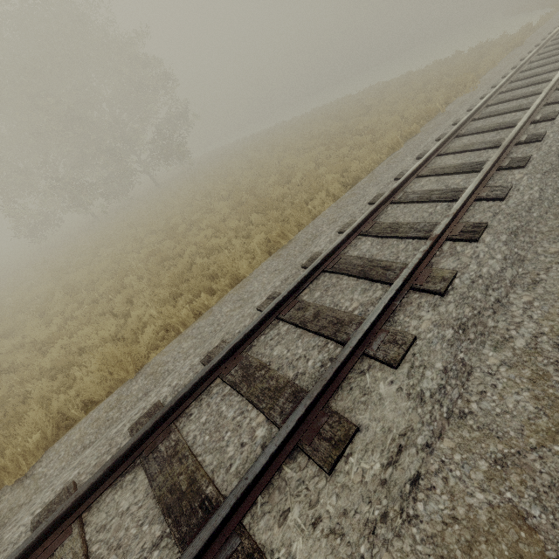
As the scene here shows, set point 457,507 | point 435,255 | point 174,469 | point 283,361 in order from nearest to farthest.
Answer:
point 457,507 → point 174,469 → point 283,361 → point 435,255

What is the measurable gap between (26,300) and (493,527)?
661 inches

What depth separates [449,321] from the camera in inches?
126

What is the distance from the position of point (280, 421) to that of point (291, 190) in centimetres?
922

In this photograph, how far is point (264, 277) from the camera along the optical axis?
19.5 feet

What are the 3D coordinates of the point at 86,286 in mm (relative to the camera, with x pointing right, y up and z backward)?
(-8204, -279, -11906)

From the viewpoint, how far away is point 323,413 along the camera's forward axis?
9.29 ft

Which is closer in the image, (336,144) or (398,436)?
(398,436)

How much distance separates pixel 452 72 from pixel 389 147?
13239 mm

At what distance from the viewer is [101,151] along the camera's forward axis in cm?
2277

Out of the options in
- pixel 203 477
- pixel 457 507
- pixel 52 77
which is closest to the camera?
pixel 457 507

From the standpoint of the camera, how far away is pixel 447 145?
7449 millimetres

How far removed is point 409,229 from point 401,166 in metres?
3.62

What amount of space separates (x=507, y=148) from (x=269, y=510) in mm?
7508

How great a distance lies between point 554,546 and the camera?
5.89 ft

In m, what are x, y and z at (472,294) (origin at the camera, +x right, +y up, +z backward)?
(2.34, -0.19, -3.39)

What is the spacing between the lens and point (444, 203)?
520cm

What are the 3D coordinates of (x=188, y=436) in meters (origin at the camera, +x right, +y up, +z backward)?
(-1.09, -1.86, -3.32)

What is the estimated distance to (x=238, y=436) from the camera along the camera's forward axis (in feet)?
10.1

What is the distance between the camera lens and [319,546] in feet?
6.93

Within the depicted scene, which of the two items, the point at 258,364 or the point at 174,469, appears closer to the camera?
the point at 174,469

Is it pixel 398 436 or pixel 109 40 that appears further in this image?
pixel 109 40

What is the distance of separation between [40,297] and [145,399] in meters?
12.4
